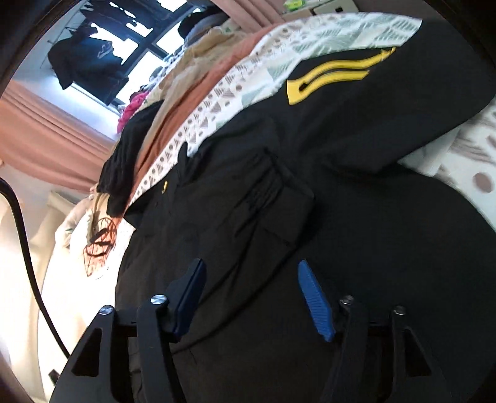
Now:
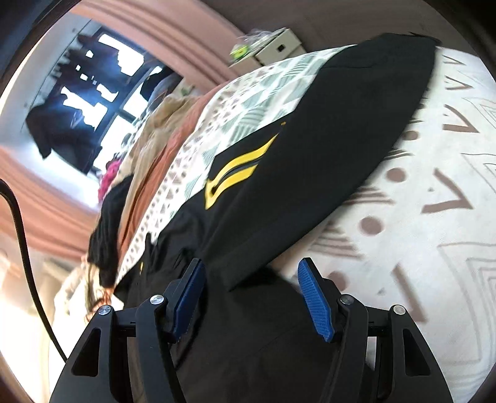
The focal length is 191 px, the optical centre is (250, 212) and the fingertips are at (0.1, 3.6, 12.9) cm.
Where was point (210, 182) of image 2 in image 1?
[292, 82]
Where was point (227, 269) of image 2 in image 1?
[348, 152]
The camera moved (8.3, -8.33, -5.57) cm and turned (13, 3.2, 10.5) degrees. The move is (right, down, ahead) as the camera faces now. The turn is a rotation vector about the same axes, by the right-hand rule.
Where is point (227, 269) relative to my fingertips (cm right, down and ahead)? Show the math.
Same point in image 1: (348, 152)
Lens distortion: too large to triangulate
Estimated depth ~ 18.8 cm
Right of the camera ~ -2.3 cm
Down from the camera ~ 5.8 cm
Offset = (right, down, depth) - fingertips = (-2.3, 5.8, 18.8) - (0.1, 3.6, 12.9) = (-2.4, 2.2, 5.9) cm
Between the fingers? no
